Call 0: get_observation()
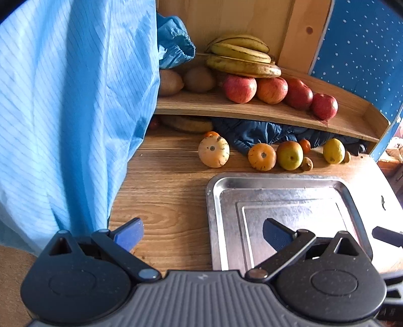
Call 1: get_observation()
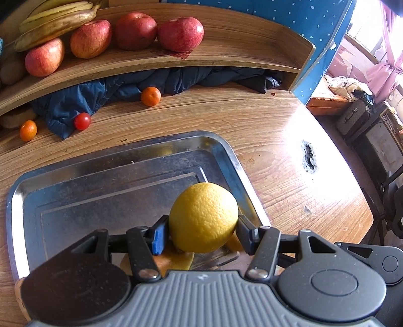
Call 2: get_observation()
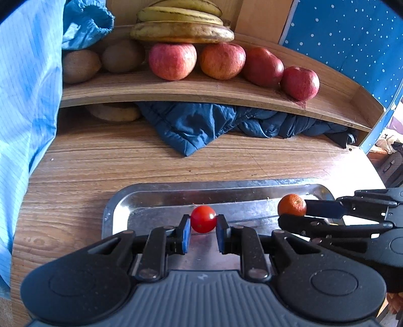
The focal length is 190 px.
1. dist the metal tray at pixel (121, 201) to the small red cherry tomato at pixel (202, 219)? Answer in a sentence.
They're about 87 millimeters apart.
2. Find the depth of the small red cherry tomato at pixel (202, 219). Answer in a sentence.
The depth is 132 millimeters.
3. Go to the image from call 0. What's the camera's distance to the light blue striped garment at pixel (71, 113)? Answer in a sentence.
It's roughly 144 millimeters from the lens.
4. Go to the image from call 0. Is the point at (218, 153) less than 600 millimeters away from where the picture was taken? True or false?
true
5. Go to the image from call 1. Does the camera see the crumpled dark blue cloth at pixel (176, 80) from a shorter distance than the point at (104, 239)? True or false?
false
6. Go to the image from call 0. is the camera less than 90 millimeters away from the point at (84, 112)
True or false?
false
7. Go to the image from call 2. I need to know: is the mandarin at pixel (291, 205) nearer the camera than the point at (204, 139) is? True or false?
true
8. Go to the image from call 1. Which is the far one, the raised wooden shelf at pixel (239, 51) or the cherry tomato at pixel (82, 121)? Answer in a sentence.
It's the raised wooden shelf.
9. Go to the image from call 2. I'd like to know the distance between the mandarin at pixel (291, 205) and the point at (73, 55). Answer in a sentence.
They're about 327 millimeters apart.
